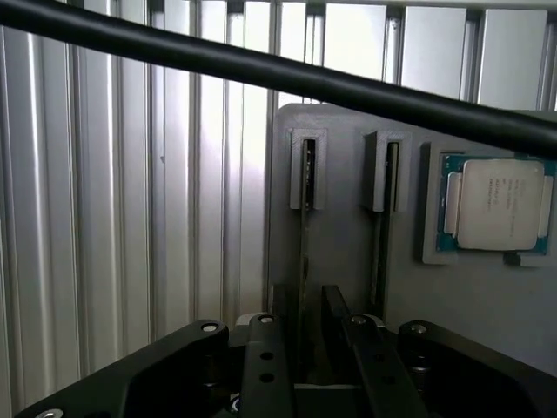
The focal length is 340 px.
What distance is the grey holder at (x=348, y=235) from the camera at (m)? 0.17m.
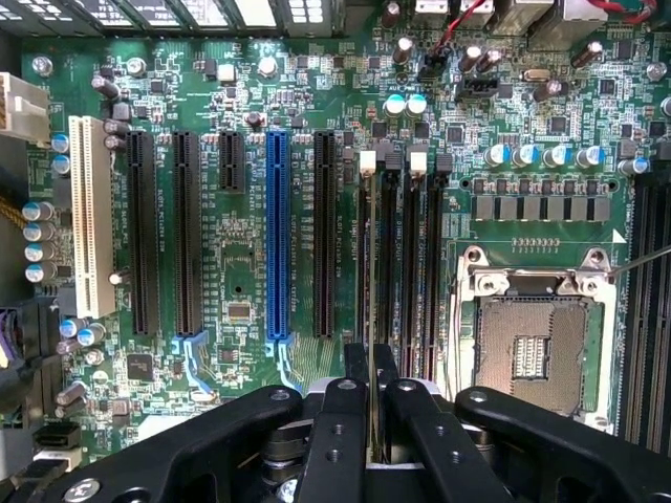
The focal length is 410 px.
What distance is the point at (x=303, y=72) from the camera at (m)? 0.18m.
